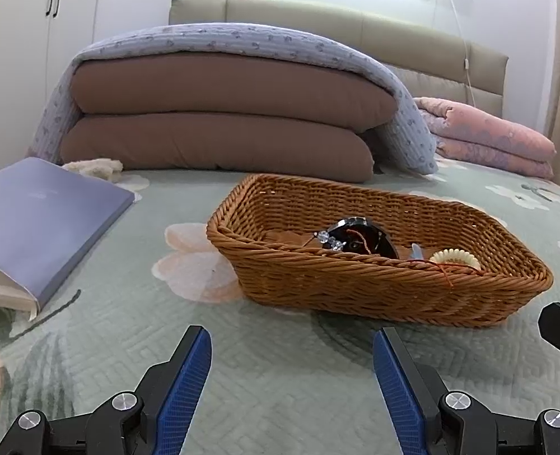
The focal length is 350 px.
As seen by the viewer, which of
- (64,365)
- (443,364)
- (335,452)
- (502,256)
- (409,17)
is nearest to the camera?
(335,452)

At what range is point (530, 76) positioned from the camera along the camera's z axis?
1707mm

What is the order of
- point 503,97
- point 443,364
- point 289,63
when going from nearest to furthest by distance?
point 443,364 → point 289,63 → point 503,97

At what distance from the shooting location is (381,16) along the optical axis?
1502mm

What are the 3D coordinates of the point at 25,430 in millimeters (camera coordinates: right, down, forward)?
(-63, 48, 56)

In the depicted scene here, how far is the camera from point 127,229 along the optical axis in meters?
0.373

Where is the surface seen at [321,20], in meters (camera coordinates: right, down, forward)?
(0.193, -1.017, 1.471)

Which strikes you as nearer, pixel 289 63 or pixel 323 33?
pixel 289 63

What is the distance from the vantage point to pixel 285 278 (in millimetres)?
243

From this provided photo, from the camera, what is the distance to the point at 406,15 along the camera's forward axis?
5.311ft

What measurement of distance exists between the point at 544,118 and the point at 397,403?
2573 millimetres

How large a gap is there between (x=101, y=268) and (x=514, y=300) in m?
0.362

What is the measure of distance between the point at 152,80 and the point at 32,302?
457 millimetres

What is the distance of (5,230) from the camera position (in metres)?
0.251

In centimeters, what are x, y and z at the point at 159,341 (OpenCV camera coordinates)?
(-8.4, 7.8, 22.1)

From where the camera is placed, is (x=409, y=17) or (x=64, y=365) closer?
(x=64, y=365)

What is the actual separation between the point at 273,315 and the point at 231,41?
507mm

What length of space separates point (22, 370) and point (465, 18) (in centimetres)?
235.8

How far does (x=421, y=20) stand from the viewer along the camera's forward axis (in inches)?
64.06

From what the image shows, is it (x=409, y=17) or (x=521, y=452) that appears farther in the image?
(x=409, y=17)

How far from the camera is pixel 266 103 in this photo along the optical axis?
59.9 cm

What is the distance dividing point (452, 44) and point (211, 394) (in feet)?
6.561

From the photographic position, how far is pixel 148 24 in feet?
5.193
